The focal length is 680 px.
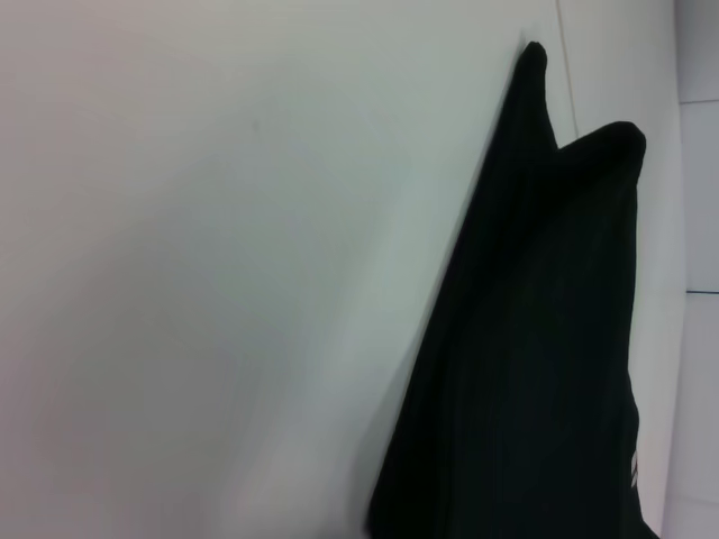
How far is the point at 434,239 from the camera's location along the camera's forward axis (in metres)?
0.229

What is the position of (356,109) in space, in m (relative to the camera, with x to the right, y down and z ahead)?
(0.001, -0.044, 0.181)

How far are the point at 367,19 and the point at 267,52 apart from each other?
49 mm

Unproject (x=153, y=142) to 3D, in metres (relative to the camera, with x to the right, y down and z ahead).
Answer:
(-0.035, -0.023, 0.120)

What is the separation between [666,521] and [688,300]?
40.0cm

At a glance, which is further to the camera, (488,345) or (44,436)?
(488,345)

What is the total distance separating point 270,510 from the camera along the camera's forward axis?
0.155 metres

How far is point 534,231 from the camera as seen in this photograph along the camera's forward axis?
28.4 centimetres

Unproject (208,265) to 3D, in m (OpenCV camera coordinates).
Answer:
(-0.028, -0.002, 0.133)

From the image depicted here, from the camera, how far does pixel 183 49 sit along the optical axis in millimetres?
126

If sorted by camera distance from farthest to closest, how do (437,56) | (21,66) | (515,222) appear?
(515,222)
(437,56)
(21,66)

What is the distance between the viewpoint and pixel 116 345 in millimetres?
115

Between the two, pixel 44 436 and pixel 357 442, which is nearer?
pixel 44 436

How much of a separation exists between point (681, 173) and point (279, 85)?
3.306 feet

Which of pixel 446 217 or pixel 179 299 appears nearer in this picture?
pixel 179 299

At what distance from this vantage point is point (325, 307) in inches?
6.70

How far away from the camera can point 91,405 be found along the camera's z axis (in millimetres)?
111

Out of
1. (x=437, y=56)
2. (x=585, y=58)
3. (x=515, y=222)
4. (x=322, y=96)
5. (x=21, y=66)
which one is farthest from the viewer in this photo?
(x=585, y=58)

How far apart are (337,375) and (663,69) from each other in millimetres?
757

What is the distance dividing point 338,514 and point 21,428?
101mm

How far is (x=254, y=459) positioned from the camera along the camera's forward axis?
14.9 cm

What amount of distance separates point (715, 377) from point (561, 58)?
0.898 m

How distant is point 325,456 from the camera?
0.174 m
